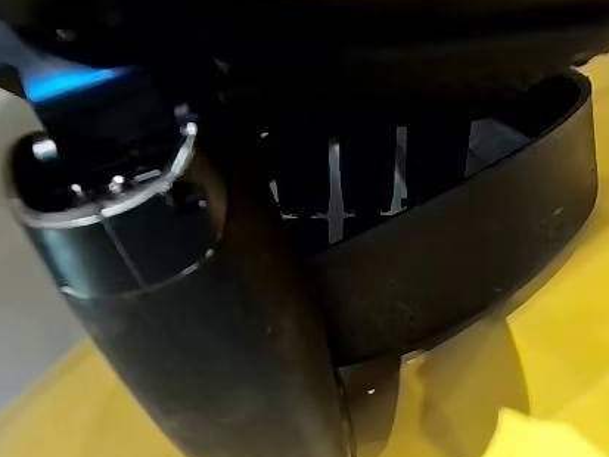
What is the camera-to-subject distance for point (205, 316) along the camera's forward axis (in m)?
0.056

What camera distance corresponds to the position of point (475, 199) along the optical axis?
3.22 inches

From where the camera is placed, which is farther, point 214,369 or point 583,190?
point 583,190

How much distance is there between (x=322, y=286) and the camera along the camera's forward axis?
7.6 centimetres

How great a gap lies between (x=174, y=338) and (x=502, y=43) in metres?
0.052

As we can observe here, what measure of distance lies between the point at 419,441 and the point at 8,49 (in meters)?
0.105

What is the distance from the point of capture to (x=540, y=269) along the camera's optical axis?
0.091 metres

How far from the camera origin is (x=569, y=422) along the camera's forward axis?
0.091m

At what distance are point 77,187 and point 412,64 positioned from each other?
44mm

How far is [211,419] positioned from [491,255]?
59 millimetres

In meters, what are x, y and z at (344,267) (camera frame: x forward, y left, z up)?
(0.076, -0.007, -0.007)

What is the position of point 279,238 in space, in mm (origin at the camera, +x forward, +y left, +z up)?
(68, 4, -2)

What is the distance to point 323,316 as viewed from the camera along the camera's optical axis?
75 mm

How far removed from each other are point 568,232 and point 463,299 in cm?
3.0

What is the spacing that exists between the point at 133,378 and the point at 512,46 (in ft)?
0.208

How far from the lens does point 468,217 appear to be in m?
0.081

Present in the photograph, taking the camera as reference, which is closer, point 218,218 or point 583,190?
point 218,218

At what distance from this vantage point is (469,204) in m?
0.081

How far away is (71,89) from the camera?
57 mm

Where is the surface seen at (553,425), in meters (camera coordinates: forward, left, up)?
(0.092, -0.056, -0.043)

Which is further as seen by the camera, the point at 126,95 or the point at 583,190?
the point at 583,190
